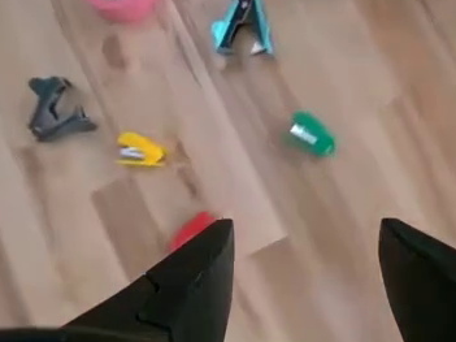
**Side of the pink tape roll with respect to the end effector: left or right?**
Left

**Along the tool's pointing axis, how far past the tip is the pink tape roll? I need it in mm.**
267 mm

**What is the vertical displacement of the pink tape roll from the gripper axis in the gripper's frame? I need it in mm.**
54 mm up

